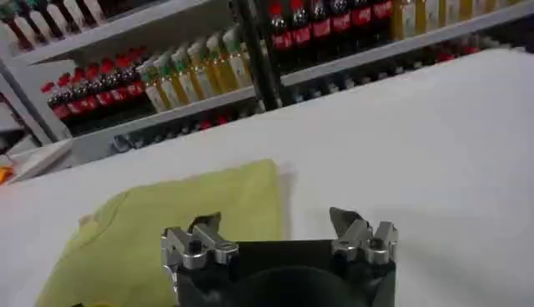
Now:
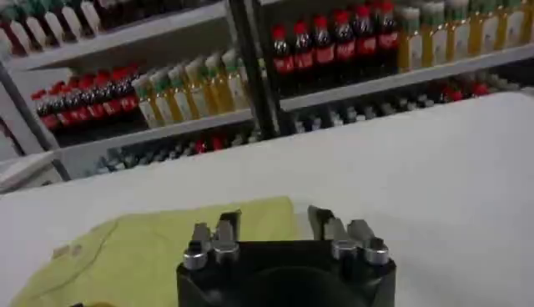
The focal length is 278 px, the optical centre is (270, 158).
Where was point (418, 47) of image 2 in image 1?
[411, 15]
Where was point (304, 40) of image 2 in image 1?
[301, 15]
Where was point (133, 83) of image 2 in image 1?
[138, 69]
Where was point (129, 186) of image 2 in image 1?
[155, 158]
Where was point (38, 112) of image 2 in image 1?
[49, 104]
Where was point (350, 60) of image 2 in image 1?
[345, 32]
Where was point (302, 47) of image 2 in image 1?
[299, 22]
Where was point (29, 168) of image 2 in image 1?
[53, 154]
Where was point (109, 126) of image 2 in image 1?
[118, 113]
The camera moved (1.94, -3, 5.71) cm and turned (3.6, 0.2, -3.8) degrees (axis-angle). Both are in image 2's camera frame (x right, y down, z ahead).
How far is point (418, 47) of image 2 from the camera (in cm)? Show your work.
In image 1: (411, 15)
Lens distortion: small
Corrected for the turn = (411, 15) rotated by (-3.6, -0.2, 3.8) degrees = (414, 46)
Shift in x = 414 - 418 = -4 px, too small to triangulate
Depth by eye ≈ 90.2 cm
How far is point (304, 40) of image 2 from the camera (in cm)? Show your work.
In image 1: (301, 15)
Lens distortion: small
Corrected for the turn = (301, 15) rotated by (-3.6, -0.2, 3.8) degrees = (308, 39)
Shift in x = 308 - 304 = 4 px, too small to triangulate
Depth by eye ≈ 93.2 cm
